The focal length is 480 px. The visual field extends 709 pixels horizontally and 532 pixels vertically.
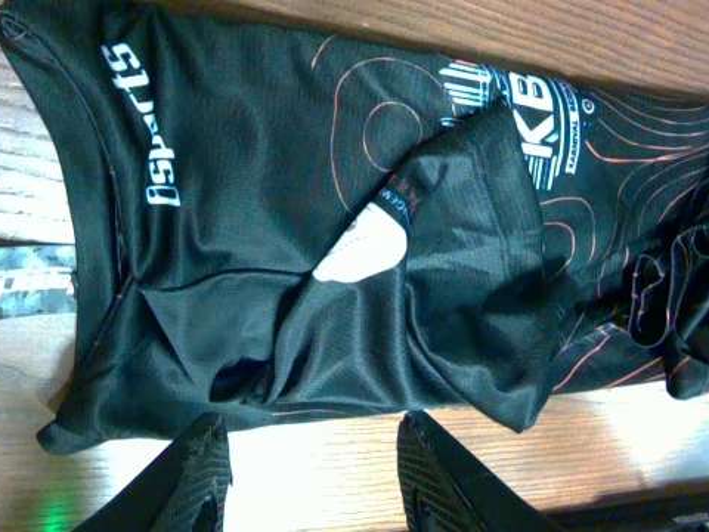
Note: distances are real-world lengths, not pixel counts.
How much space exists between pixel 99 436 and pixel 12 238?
91 millimetres

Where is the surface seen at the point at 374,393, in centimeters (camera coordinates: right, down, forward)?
(0.9, 6.2, 23.3)

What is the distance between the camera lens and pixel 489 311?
0.760ft

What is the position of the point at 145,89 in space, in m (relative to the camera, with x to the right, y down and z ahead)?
(-0.066, -0.056, 0.146)

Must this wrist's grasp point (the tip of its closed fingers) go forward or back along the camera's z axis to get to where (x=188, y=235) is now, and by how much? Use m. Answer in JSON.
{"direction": "forward", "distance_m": 0.073}

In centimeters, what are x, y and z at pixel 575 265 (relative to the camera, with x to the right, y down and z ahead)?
(11.0, 0.0, 25.0)

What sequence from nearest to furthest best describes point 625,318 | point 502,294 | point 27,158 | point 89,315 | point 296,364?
1. point 27,158
2. point 89,315
3. point 296,364
4. point 502,294
5. point 625,318

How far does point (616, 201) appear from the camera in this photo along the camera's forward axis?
0.242 m

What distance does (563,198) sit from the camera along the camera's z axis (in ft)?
0.737

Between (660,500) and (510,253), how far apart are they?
1.258 feet

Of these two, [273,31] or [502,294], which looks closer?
[273,31]

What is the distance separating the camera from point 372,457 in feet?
0.949

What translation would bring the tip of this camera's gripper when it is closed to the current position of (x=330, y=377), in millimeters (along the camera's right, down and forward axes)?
(-2, 17, 125)

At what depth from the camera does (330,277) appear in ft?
0.640

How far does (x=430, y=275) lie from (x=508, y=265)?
37mm

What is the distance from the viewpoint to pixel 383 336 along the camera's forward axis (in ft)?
0.717

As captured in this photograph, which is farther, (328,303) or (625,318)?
(625,318)

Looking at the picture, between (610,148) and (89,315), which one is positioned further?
(610,148)

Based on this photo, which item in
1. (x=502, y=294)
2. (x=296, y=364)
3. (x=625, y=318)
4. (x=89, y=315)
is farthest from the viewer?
(x=625, y=318)

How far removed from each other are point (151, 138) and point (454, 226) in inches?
4.91

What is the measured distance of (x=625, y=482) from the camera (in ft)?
1.384

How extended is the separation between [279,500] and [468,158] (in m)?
0.217

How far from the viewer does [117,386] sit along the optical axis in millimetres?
186

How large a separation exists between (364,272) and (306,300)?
0.026 metres

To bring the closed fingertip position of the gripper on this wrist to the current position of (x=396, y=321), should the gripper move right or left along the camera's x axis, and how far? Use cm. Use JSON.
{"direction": "right", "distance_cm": 2.7}

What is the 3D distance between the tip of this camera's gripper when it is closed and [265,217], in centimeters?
9.9

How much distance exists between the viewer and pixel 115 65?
0.463ft
